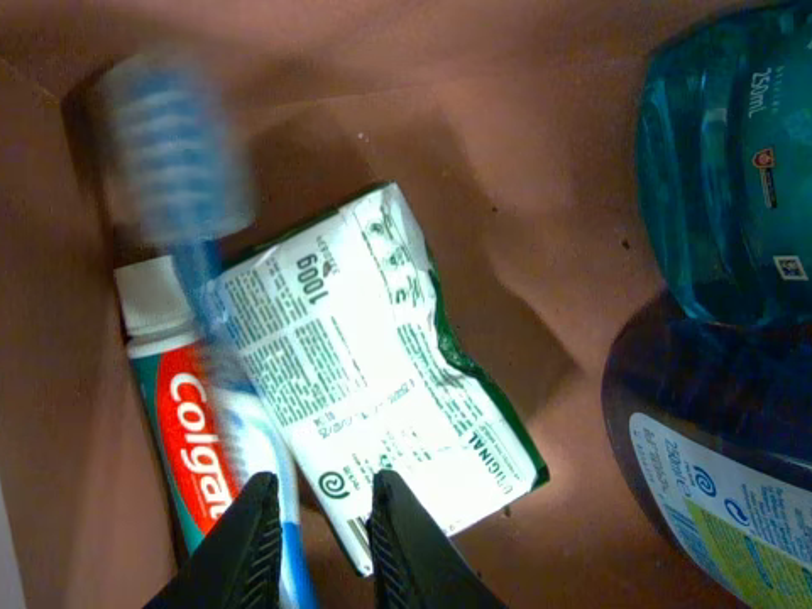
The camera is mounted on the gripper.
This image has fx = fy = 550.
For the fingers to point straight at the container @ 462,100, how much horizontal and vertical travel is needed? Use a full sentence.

Aligning the claw with the container @ 462,100 in the gripper's frame takes 3.8 centimeters to the right and 5.6 centimeters up.

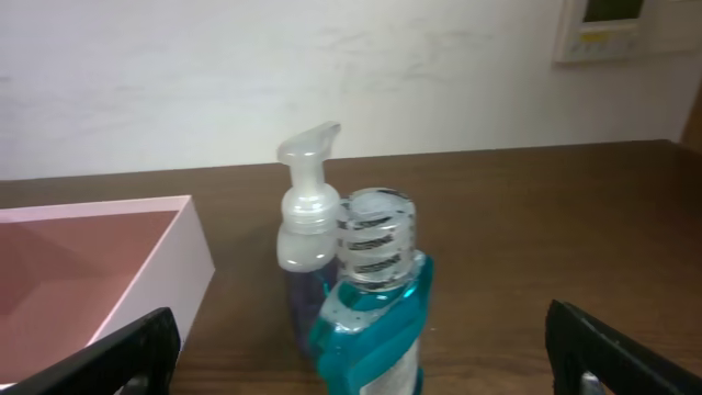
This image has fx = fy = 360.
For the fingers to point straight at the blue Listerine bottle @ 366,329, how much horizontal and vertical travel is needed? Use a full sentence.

Aligning the claw with the blue Listerine bottle @ 366,329 in the gripper's frame takes 0.8 centimeters to the right and 3.7 centimeters down.

